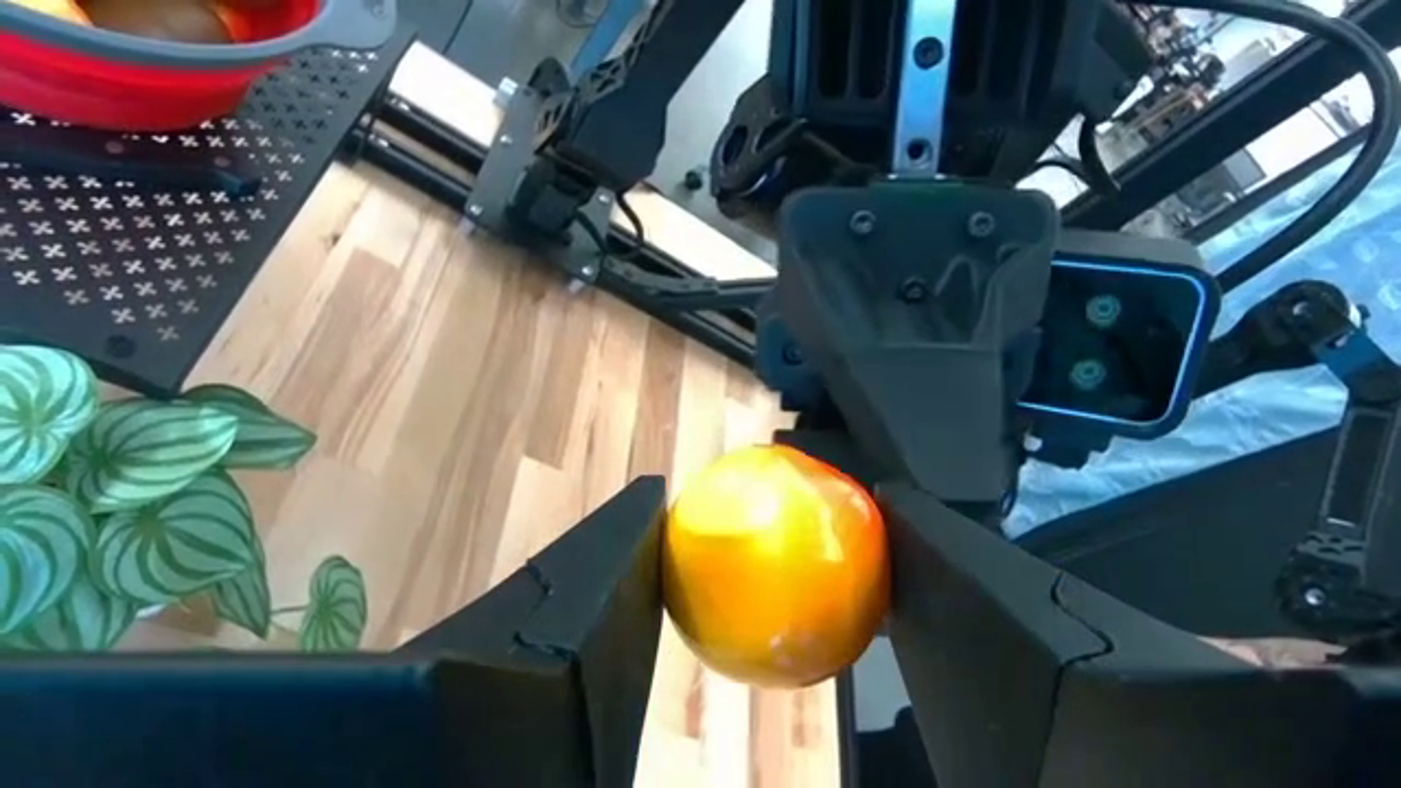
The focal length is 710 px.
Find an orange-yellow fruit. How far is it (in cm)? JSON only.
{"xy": [780, 565], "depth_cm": 8.5}
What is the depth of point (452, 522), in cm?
47.0
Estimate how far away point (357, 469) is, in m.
0.449
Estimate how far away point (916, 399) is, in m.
0.125
